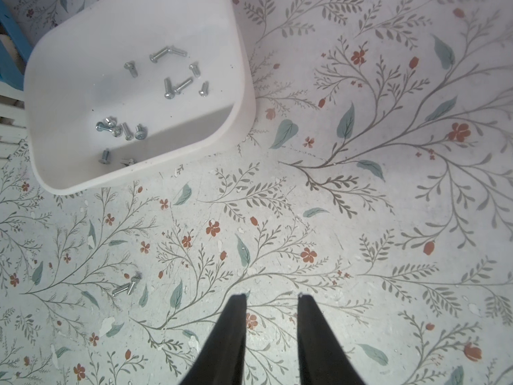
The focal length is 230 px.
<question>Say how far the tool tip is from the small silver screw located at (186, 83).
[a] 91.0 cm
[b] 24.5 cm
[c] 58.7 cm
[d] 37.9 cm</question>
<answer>b</answer>
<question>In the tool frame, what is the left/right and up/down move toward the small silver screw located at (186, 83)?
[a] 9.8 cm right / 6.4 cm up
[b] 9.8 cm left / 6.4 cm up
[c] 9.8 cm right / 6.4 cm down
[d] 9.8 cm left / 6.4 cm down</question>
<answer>b</answer>
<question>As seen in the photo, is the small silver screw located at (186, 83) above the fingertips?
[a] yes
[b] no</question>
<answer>a</answer>
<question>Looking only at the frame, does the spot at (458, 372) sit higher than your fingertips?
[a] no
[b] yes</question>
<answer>a</answer>
